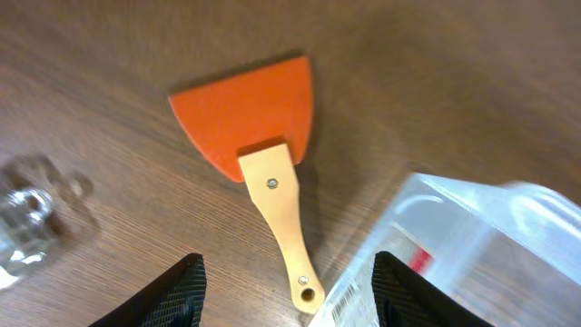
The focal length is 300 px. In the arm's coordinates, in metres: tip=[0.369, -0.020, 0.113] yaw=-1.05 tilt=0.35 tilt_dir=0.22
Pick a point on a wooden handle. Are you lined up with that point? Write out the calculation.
Wooden handle: at (267, 164)
Going straight down, the gripper lands at: (273, 194)
Gap right in the picture ≈ -0.005 m
Gap up in the picture ≈ 0.020 m
Picture right, in the arm's axes = (cos(yaw), sin(yaw)) = (cos(-1.05), sin(-1.05)) = (0.498, -0.867)
Picture up, in the arm's axes = (-sin(yaw), cos(yaw)) = (0.867, 0.498)
Move = gap right × picture right + gap up × picture up = -0.005 × (0.498, -0.867) + 0.020 × (0.867, 0.498) = (0.015, 0.014) m
New position = tip + move = (0.369, -0.020) + (0.015, 0.014) = (0.384, -0.006) m
Distance to move = √(0.015² + 0.014²) = 0.021 m
Lined up (within 0.02 m)? 0.021 ≥ 0.02, so no
